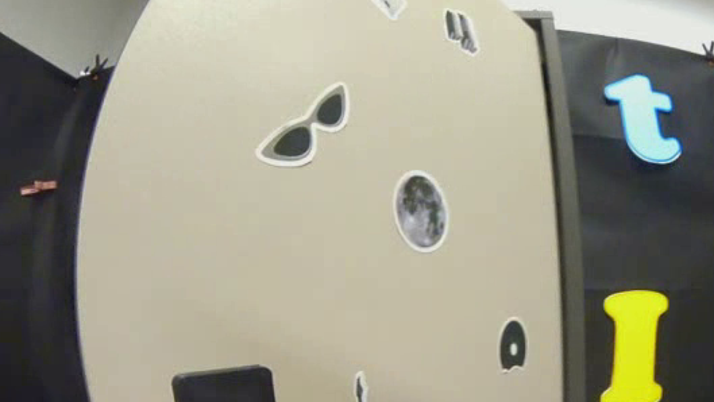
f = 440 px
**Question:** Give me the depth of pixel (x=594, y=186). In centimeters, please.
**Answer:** 82.1cm

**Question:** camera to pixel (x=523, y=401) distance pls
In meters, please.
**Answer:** 0.274m

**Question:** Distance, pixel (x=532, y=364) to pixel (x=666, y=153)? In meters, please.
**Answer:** 0.823m

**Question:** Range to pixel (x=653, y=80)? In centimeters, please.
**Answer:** 87.7cm

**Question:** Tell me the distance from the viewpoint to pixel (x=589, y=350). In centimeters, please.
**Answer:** 74.4cm

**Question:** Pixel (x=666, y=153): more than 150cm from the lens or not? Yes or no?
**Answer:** no

